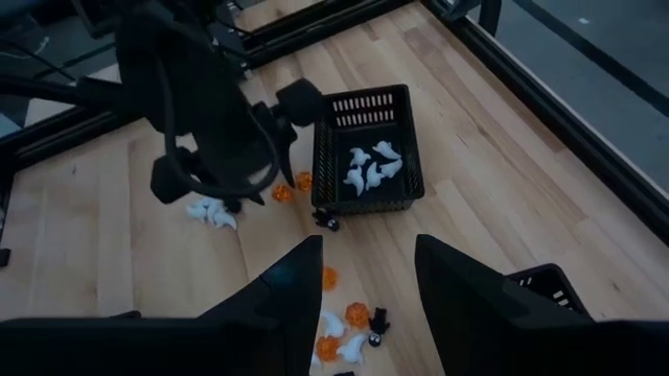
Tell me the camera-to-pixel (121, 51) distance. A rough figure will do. 205 millimetres
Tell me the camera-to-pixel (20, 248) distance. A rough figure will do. 458 millimetres
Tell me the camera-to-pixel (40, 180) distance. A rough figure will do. 521 millimetres
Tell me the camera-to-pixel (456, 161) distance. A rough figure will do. 400 millimetres
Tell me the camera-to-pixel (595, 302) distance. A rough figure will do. 300 millimetres
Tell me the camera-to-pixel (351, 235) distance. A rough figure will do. 378 millimetres
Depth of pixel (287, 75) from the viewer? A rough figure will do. 534 millimetres
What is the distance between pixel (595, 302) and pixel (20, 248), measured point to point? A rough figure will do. 682 millimetres
